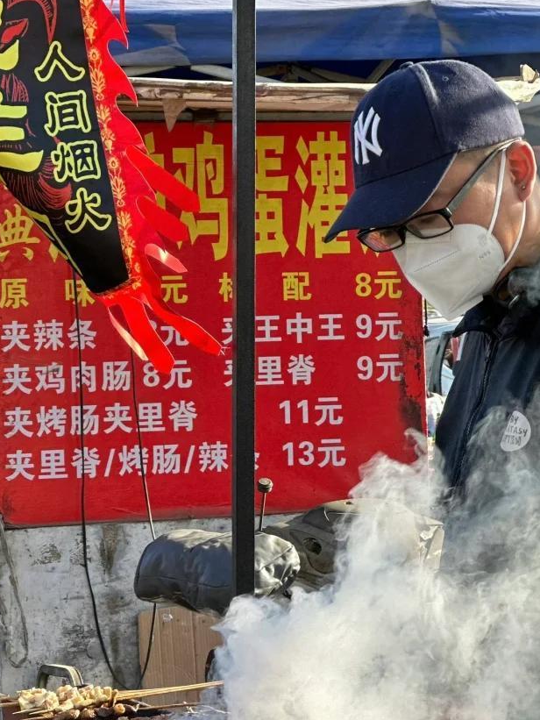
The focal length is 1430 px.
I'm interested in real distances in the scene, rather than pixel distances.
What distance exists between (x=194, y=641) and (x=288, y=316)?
4.05ft

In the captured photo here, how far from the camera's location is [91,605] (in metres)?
5.02

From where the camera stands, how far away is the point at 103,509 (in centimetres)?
507

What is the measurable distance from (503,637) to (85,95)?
212 cm

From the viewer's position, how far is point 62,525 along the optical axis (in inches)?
197

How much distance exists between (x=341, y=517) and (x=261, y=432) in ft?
6.68

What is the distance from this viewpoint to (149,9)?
5.53m

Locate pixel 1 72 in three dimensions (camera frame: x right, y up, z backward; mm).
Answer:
(-757, 807, -4090)

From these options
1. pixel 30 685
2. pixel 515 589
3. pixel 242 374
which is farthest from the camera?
pixel 30 685

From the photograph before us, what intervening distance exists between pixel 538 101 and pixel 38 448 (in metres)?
2.71

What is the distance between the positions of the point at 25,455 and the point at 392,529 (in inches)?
87.0

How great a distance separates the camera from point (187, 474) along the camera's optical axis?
517cm

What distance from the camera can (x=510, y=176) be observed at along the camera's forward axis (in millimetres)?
2832

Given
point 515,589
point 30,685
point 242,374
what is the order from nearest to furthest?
point 515,589 < point 242,374 < point 30,685

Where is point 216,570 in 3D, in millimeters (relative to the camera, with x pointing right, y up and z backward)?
(-126, -494, -3341)

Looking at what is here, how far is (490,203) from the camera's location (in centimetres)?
280

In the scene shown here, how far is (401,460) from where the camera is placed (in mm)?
5372

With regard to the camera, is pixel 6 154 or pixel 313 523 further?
pixel 6 154

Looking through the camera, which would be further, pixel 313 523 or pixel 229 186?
pixel 229 186

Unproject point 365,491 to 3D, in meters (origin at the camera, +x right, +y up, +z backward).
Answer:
(0.25, -0.34, -3.68)

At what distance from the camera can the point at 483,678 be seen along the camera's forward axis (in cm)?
288

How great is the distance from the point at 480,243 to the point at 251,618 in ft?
3.05
